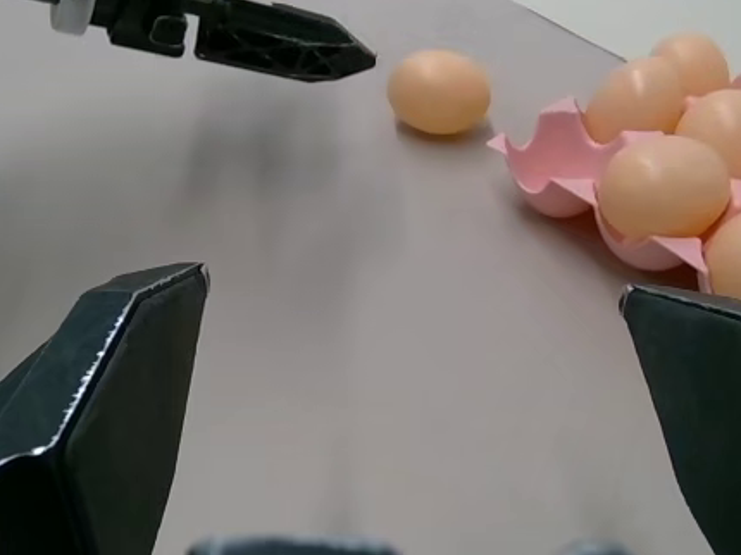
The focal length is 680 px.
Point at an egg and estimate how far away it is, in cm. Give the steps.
Position in the image: (440, 92)
Edges: (386, 93), (490, 93)
Apparent span = 490 - 386 = 104 px
Actual span: about 4.9 cm
Depth = focal length * actual span / apparent span = 680 * 4.9 / 104 = 32.0 cm
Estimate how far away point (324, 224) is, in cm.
29.4
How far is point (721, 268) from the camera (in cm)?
22.1
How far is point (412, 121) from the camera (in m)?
0.323
